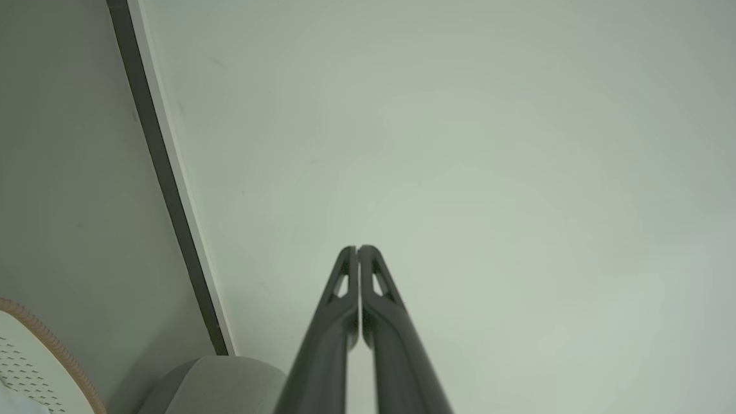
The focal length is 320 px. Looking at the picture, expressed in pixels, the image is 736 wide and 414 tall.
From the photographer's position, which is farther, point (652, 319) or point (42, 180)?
point (652, 319)

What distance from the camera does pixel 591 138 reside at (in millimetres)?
680

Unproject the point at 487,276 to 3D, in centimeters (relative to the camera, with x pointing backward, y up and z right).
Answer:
(-82.1, -18.2, 31.1)

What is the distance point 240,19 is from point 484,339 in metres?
0.989

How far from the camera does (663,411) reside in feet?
3.331

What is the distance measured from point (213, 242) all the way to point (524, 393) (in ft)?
3.491

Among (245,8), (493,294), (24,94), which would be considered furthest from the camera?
(493,294)

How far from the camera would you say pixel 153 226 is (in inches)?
27.24

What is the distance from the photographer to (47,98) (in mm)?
453

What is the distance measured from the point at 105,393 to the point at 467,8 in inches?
38.77

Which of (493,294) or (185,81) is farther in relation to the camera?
(493,294)

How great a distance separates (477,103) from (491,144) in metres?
0.092

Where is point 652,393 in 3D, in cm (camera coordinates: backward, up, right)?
(-98.0, -60.7, 93.4)

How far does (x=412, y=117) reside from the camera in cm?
66.9

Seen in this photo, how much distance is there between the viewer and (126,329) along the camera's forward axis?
591mm

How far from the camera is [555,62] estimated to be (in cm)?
62.8

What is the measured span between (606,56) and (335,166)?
566mm

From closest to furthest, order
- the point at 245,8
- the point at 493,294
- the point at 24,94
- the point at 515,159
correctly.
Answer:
the point at 24,94 < the point at 245,8 < the point at 515,159 < the point at 493,294

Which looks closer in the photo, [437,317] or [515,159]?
[515,159]

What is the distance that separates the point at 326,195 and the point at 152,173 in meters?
0.402

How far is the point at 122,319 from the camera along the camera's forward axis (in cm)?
58.3

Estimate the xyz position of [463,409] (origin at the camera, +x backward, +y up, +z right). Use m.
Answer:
(-1.018, -0.684, 0.325)

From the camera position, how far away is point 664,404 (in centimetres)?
99.8
